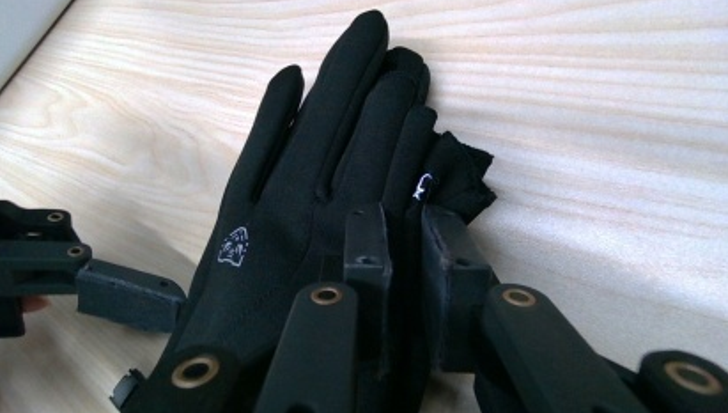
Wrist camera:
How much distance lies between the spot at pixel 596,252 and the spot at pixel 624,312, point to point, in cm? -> 1.8 cm
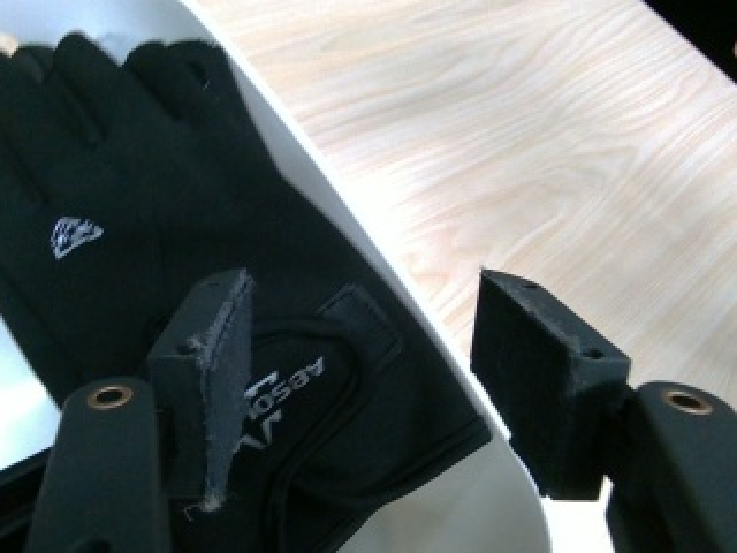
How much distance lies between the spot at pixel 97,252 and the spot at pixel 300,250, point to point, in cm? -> 6.1 cm
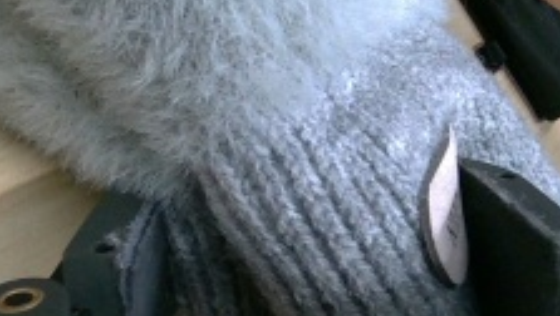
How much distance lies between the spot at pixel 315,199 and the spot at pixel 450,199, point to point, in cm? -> 2.4 cm
